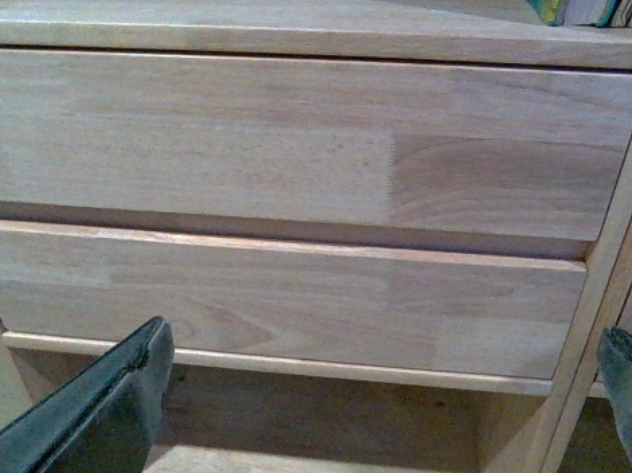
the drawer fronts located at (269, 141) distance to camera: 40.3 cm.
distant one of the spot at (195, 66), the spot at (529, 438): The spot at (529, 438).
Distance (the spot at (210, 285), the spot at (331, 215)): 13.7 cm.
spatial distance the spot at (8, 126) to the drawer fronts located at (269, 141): 21.2 cm.
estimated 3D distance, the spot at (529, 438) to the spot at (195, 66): 50.6 cm.
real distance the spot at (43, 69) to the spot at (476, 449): 77.5 cm.
